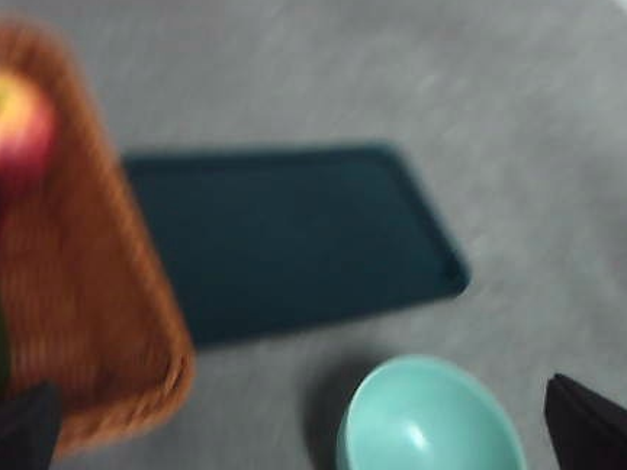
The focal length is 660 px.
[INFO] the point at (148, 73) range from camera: 54 centimeters
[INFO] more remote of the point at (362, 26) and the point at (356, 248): The point at (362, 26)
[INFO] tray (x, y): (288, 240)
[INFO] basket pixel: (137, 327)
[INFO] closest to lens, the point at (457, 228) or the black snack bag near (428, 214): Not in view
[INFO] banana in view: No
